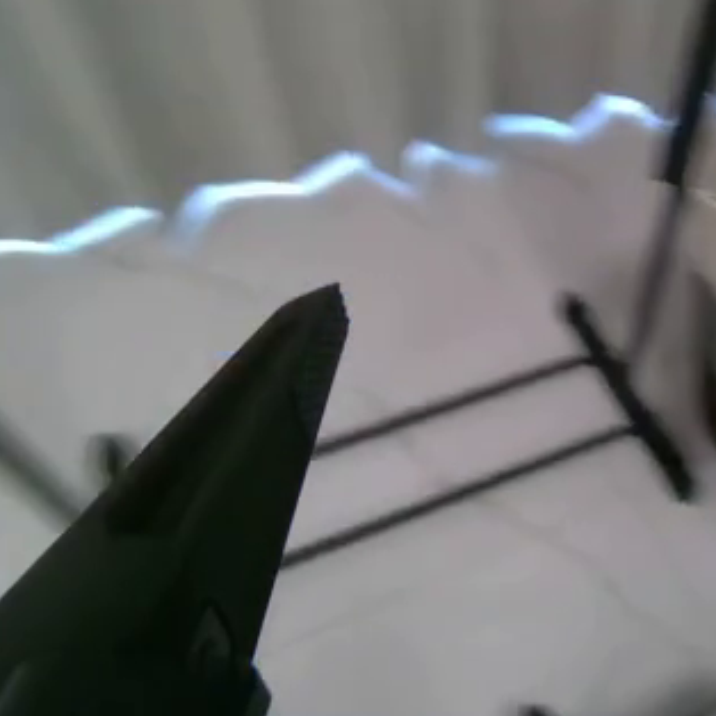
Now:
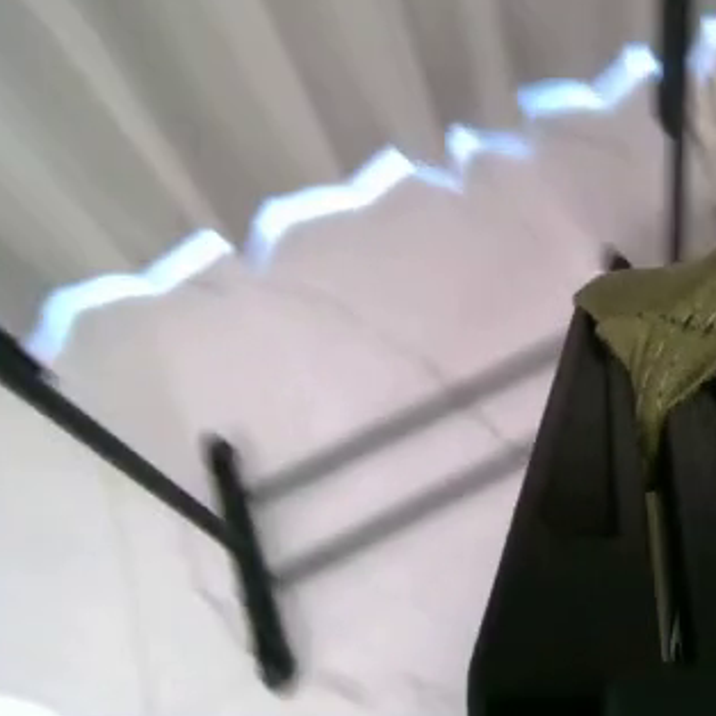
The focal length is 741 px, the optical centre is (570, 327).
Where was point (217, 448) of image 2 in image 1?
[111, 452]
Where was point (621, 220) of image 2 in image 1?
[588, 267]
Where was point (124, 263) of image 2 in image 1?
[30, 231]
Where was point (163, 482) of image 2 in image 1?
[52, 486]
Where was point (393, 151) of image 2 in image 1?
[347, 155]
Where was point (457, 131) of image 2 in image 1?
[419, 143]
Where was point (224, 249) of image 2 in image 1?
[147, 226]
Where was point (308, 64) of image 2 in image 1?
[280, 50]
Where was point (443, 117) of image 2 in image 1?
[407, 132]
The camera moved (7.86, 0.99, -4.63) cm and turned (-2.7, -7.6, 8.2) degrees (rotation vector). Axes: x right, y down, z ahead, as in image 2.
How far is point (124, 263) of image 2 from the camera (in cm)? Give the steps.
In image 1: (30, 231)
Lens distortion: too large to triangulate
Depth ≈ 134.8 cm
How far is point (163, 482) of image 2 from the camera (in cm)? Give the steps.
In image 1: (52, 486)
Lens distortion: too large to triangulate
Depth ≈ 85.7 cm
